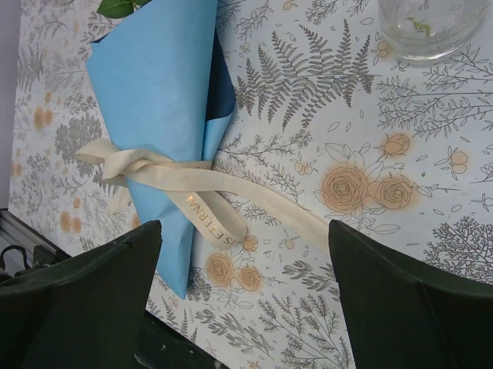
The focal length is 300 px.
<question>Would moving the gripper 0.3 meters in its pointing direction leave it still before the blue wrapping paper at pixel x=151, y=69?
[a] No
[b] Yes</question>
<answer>a</answer>
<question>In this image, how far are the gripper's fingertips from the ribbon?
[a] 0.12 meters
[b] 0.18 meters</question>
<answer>b</answer>
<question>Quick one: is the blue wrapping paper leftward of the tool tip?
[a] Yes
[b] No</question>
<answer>a</answer>
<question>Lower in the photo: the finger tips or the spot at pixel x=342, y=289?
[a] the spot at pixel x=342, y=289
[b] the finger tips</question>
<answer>a</answer>
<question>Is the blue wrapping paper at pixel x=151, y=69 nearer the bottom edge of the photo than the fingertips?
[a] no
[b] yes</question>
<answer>a</answer>
